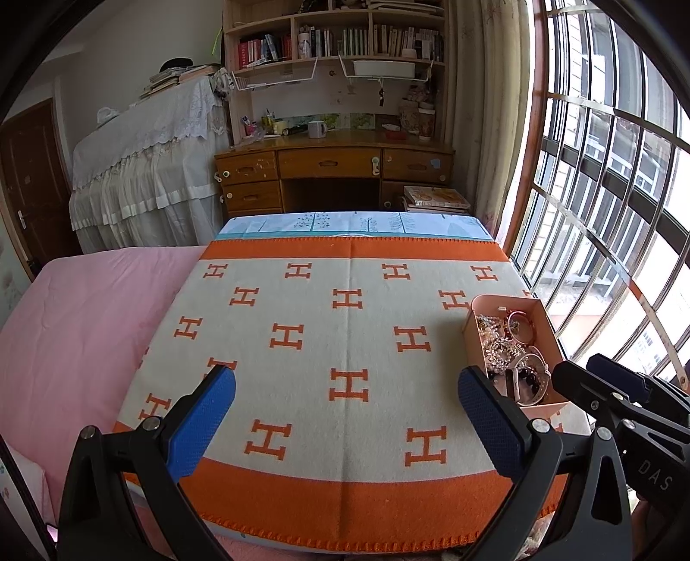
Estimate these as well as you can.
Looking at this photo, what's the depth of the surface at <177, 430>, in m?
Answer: approx. 0.062 m
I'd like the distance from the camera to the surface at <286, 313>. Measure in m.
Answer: approx. 0.395 m
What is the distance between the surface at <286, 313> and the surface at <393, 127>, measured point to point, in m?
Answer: approx. 1.411 m
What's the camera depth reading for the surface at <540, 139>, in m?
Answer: approx. 0.661 m
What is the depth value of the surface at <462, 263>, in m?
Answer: approx. 0.474 m
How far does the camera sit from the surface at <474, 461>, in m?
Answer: approx. 0.220 m
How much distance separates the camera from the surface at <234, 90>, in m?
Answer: approx. 1.042 m
